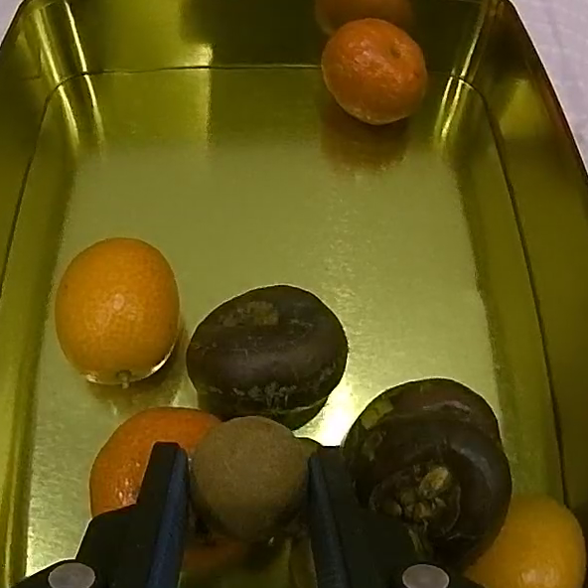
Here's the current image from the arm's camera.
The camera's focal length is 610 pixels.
Relative to the small round brown fruit located at <248, 466>, tell me if the orange fruit located at <116, 305> is right or left in the image.
Answer:
left
Relative to the gold metal tray located at <166, 107>, how far left/right, up/down and forward/back is the orange fruit located at <116, 305>, using the camera's directions? [cm]
Answer:
left: 0.4cm, down: 7.4cm and back: 6.5cm
In terms of width, is the orange fruit located at <116, 305> larger than 2.3cm?
Answer:
yes
The small round brown fruit located at <248, 466> is where the gold metal tray located at <166, 107> needs to go. Does it have to move closer to the camera or farther from the camera?
Answer:
closer
